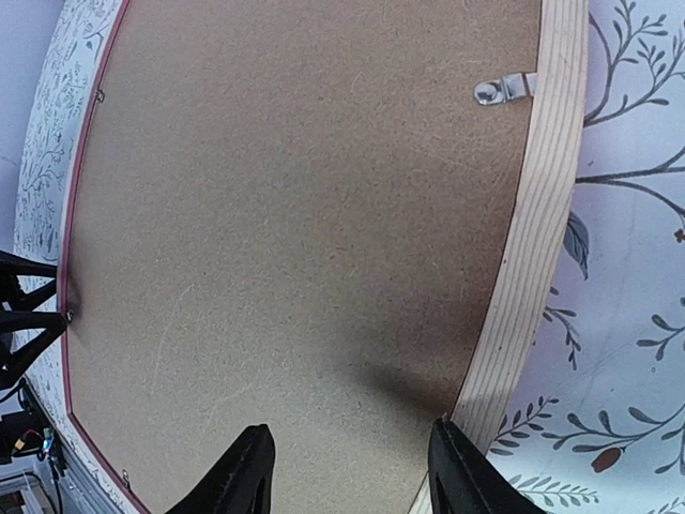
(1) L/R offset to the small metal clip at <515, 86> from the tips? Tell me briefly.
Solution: For the small metal clip at <515, 86>: 5.1 cm right.
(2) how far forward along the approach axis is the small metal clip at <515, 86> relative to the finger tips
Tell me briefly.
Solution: About 4.5 cm, forward only.
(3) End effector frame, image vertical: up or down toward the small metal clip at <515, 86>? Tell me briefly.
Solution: Up from the camera's view.
